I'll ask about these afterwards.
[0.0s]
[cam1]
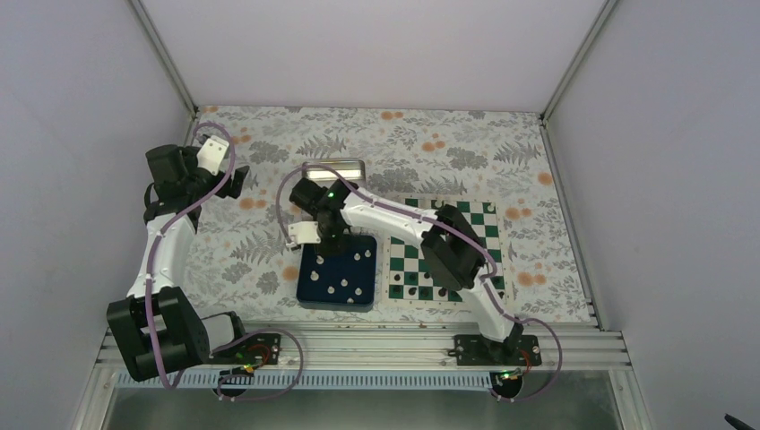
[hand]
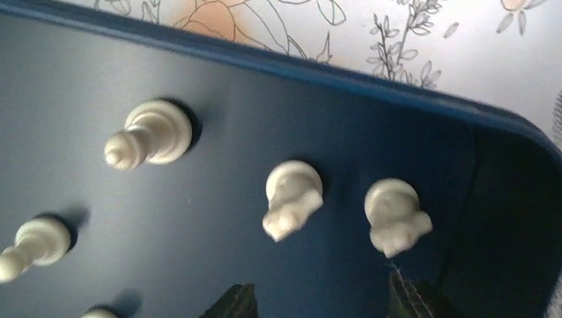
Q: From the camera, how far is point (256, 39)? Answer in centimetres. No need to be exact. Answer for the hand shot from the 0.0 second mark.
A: 13 centimeters.
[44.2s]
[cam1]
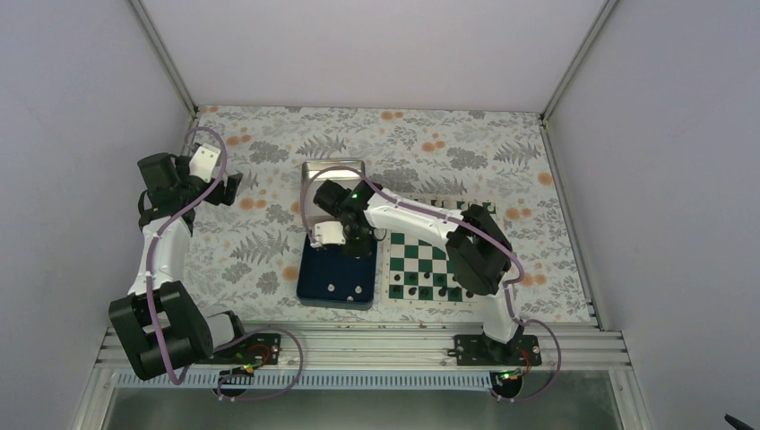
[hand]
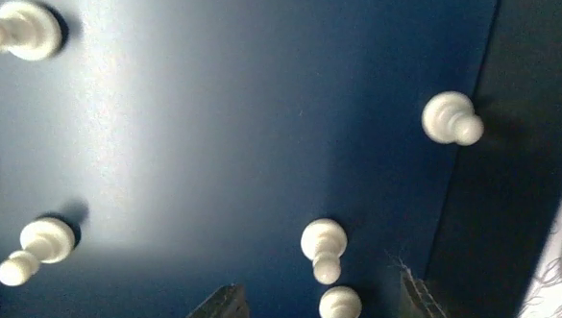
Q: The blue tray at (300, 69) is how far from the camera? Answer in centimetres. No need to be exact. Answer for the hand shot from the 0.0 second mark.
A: 7 centimeters.
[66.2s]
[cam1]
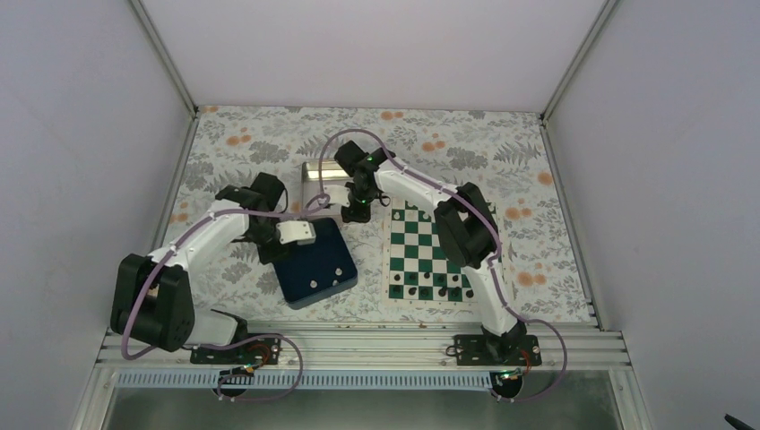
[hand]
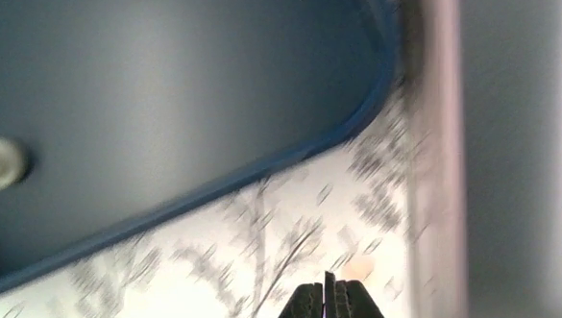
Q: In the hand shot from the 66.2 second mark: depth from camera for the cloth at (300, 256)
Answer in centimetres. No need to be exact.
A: 14 centimeters.
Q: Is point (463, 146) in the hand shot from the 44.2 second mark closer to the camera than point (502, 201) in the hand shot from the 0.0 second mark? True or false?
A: False.
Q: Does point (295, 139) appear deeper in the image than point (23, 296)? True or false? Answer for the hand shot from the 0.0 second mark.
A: False.
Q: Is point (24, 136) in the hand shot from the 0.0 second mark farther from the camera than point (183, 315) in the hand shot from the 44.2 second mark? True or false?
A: False.
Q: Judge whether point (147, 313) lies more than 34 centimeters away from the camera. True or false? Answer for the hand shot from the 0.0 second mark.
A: False.
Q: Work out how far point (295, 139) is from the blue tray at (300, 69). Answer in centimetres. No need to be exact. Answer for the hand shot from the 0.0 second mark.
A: 6 centimeters.
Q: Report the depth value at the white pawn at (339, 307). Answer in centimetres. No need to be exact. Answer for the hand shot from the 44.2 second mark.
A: 15 centimeters.
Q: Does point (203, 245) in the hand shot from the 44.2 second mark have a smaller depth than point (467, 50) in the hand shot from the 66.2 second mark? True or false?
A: False.
